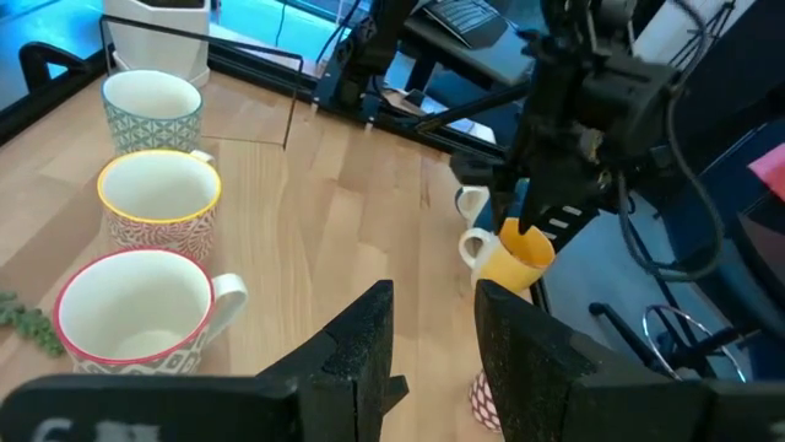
Report the distance the small succulent located at (31,323) lies ahead of the fingertips along the gripper's heading.

about 19.5 centimeters

teleop check: sideways distance from claw to the small succulent located at (31,323)?

32.9 centimeters left

Compute the up-down displacement of the green-and-white patterned mug located at (153,104) from the gripper's pointing axis in the end effector's frame.

3.4 centimeters up

I need the approach-axis distance from the fingertips to the white handle located at (227,283).

about 16.5 centimeters

